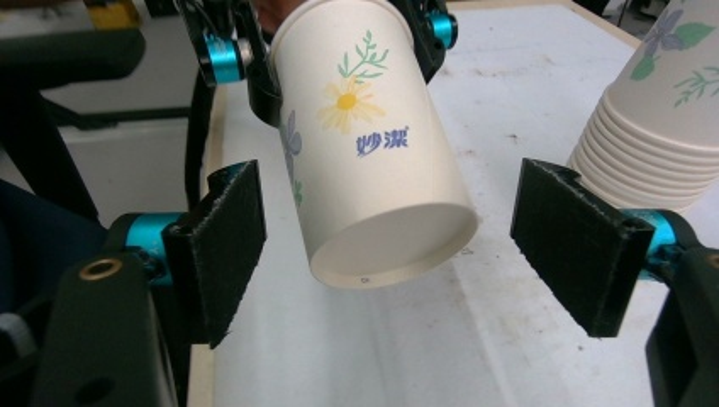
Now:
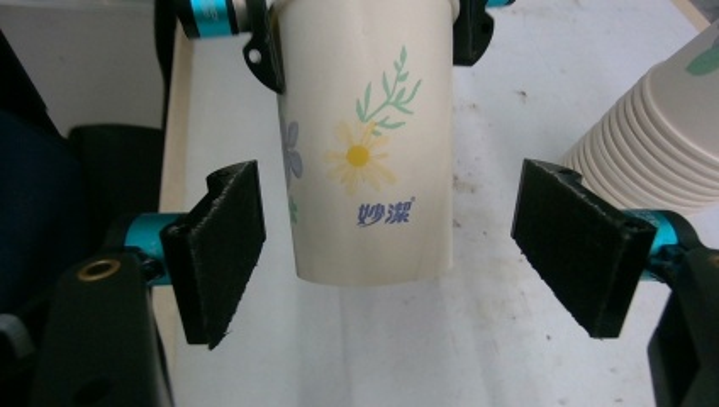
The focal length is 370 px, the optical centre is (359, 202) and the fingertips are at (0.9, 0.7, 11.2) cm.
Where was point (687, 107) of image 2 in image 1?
[642, 107]
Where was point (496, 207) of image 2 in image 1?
[505, 233]
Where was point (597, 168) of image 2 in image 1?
[588, 180]
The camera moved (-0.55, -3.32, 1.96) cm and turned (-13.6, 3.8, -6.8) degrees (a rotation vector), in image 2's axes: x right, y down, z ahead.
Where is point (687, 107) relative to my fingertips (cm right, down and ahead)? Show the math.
Same point in image 1: (642, 107)
Lens distortion: small
Without the rotation = (642, 107) rotated by (13.6, -3.8, 6.8) degrees = (640, 49)
Parallax in y = 49 - 107 = -58 px
Pixels from centre = 49 - 202 = -153 px
Depth = (focal length · move down - pixels from centre · move ahead) / parallax = (370 · (-3.32) - (-153) · 1.96) / (-58) = (-1228.4 - (-299.88)) / (-58) = -928.52 / (-58) = 16.0 cm
Right of the camera = (x - centre x) · depth / focal length = (687 - 359) · 16.0 / 370 = 14.2 cm
Down from the camera = (y - centre y) · depth / focal length = (107 - 202) · 16.0 / 370 = -4.1 cm
Offset = (right, down, depth) - fingertips = (14.2, -4.1, 16.0) - (0.9, 0.7, 11.2) = (13.3, -4.8, 4.8) cm
Would the fingertips close on that exact spot? no
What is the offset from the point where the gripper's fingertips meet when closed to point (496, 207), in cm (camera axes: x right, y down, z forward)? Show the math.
Same point in image 1: (505, 233)
Lens distortion: small
Without the rotation = (505, 233) rotated by (13.6, -3.8, 6.8) degrees = (478, 161)
Parallax in y = 161 - 207 = -46 px
Pixels from centre = 161 - 202 = -41 px
Depth = (focal length · move down - pixels from centre · move ahead) / parallax = (370 · (-3.32) - (-41) · 1.96) / (-46) = (-1228.4 - (-80.36)) / (-46) = -1148.04 / (-46) = 25.0 cm
Right of the camera = (x - centre x) · depth / focal length = (496 - 359) · 25.0 / 370 = 9.3 cm
Down from the camera = (y - centre y) · depth / focal length = (207 - 202) · 25.0 / 370 = 0.3 cm
Offset = (right, down, depth) - fingertips = (9.3, 0.3, 25.0) - (0.9, 0.7, 11.2) = (8.4, -0.4, 13.8) cm
Would the fingertips close on that exact spot? no
